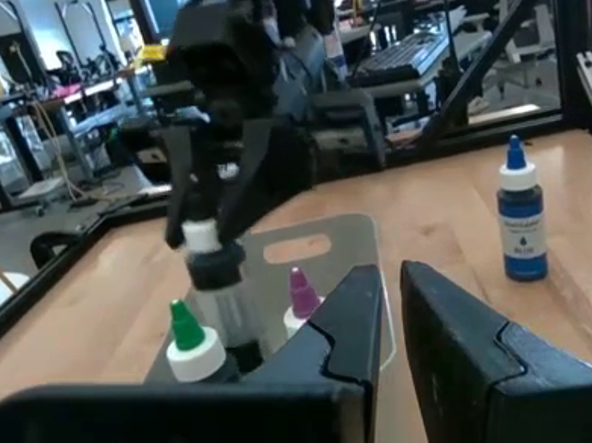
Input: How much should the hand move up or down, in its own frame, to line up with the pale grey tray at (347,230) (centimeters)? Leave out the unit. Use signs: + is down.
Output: 11.4
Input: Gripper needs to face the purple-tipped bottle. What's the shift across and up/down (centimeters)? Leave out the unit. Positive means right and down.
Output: -3.0, 8.5
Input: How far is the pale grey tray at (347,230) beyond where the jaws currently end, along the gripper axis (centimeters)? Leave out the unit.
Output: 27.3
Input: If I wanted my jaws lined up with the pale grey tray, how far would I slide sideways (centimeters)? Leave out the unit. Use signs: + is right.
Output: -0.5
